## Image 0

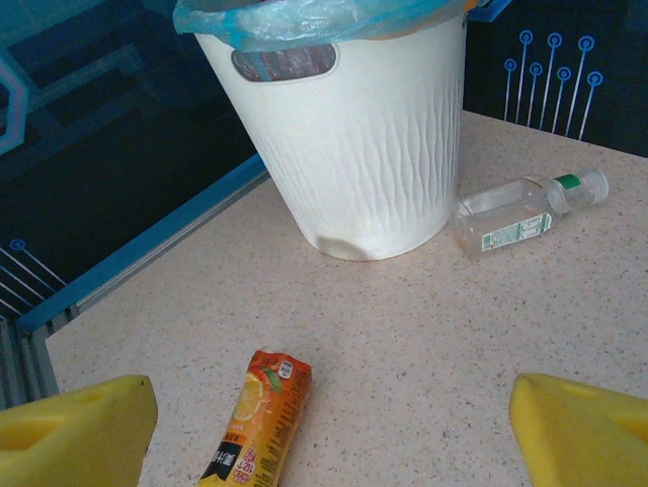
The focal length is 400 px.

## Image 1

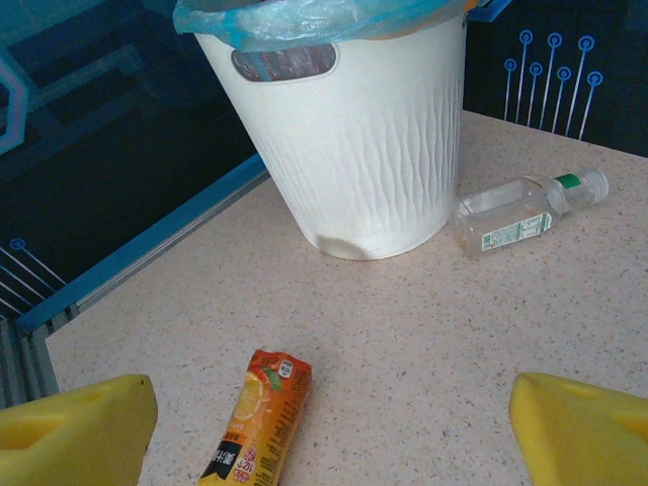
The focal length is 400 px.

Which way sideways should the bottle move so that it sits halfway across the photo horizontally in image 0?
left
